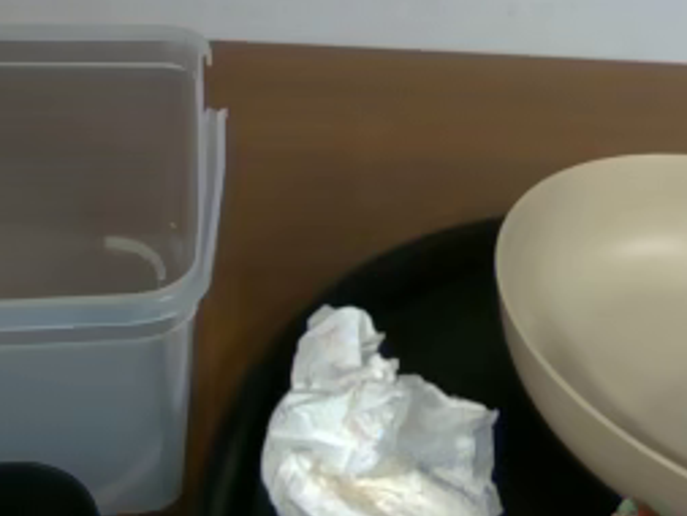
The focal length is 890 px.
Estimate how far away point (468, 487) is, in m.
0.294
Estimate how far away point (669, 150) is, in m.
0.531
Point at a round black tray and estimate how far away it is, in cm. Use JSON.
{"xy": [422, 289], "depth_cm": 38.7}
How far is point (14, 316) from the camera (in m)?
0.217
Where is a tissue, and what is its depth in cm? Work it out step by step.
Position in the image: (378, 454)
Endpoints: (279, 405), (493, 483)
Apparent span = sqrt((493 - 279)**2 + (483 - 405)**2) = 228 px
Physical span ~ 7.7 cm
Depth = focal length * physical span / apparent span = 890 * 7.7 / 228 = 30.1 cm
